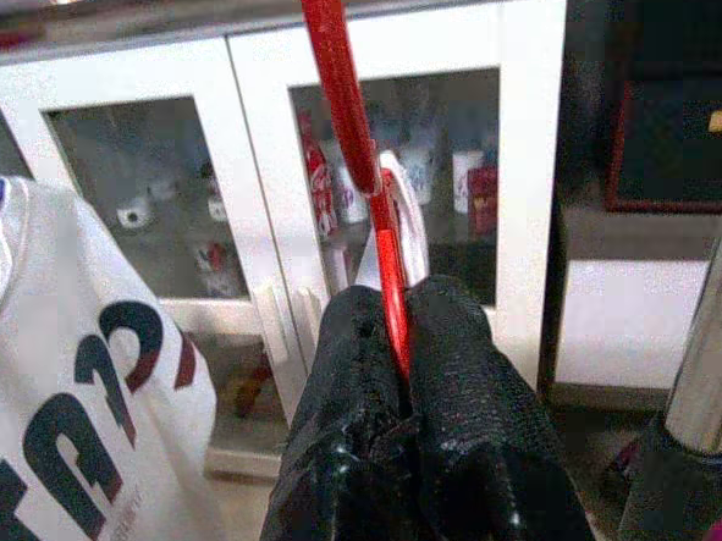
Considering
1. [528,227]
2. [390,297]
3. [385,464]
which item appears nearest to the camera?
[385,464]

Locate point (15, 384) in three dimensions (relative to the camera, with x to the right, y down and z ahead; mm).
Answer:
(-205, 67, 296)

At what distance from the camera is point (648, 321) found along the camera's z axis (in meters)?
0.644

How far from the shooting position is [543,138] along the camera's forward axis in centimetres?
55.7

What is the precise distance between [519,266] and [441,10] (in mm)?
330

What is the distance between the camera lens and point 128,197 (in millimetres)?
833

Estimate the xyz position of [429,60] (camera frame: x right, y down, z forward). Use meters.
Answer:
(0.076, -0.231, 0.542)

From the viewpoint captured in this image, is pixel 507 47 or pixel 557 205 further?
pixel 557 205

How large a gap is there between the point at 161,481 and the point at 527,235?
49.2cm

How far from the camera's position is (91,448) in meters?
0.347

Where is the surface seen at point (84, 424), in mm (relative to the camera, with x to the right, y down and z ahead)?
(-190, 106, 343)

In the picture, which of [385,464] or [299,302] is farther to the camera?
[299,302]

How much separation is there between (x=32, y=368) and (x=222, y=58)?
0.427m

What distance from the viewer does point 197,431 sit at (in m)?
0.486

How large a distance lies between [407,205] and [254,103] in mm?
572

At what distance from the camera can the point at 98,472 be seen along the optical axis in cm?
35.0

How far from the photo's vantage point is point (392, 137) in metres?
0.669

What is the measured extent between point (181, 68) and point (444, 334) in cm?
64.5

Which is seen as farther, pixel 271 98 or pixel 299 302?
pixel 299 302

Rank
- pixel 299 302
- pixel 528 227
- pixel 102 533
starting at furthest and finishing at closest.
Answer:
pixel 299 302 → pixel 528 227 → pixel 102 533

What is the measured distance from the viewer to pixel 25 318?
12.16 inches

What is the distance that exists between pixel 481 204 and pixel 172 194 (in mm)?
491

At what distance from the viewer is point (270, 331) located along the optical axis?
0.852 metres
